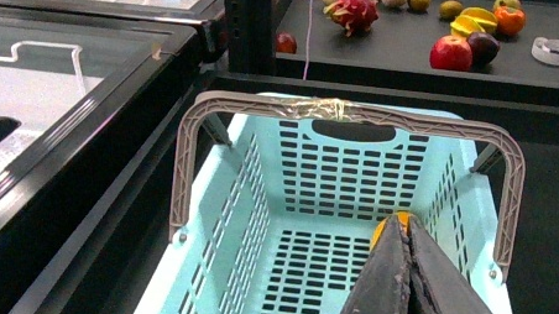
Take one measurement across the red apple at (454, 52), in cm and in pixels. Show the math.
Actual size ≈ 9.2 cm
Edges: (431, 50), (472, 54)
Size in the image = √((472 − 431)² + (54 − 50)²) = 41 px
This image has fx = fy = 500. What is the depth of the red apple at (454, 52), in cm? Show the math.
Distance = focal length × actual size ÷ size in the image = 500 × 9.2 ÷ 41 = 112.2 cm
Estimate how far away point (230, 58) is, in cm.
94.3
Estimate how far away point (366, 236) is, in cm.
70.5
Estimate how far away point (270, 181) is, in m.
0.685
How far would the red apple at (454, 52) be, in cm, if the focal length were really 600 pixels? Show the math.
Distance = focal length × actual size ÷ size in the image = 600 × 9.2 ÷ 41 = 134.6 cm
